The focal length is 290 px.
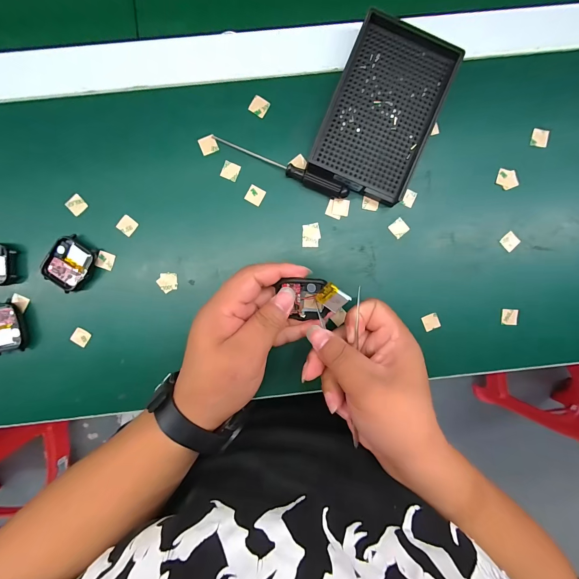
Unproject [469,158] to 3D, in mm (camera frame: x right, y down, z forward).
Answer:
(170, -124, 273)

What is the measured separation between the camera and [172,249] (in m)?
0.28

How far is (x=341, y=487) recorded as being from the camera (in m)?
0.24

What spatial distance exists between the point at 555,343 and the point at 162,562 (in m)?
0.38

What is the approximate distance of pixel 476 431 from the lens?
180.0cm

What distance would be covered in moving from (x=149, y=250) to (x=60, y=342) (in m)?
0.12

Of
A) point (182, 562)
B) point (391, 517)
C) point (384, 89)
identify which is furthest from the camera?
point (384, 89)

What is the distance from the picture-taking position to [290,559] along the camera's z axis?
0.565 ft

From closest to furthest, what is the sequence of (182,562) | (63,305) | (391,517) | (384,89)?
(182,562) < (391,517) < (384,89) < (63,305)

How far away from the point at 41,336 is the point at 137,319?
9.5 centimetres

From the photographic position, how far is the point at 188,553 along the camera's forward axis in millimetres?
176

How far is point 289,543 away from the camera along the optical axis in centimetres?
18.0

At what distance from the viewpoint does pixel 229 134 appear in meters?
0.27

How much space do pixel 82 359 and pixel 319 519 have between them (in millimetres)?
251

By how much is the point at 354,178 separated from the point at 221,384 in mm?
203

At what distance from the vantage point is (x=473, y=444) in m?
1.84

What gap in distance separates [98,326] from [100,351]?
0.081 feet

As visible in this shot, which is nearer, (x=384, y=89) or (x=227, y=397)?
(x=227, y=397)

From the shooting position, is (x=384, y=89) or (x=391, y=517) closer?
(x=391, y=517)

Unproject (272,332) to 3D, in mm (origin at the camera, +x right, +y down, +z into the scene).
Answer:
(-13, 32, 221)

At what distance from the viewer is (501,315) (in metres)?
0.28

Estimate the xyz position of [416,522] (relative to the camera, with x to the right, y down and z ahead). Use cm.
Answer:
(9.5, 17.4, 21.8)

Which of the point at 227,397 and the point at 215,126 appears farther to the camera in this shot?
the point at 215,126
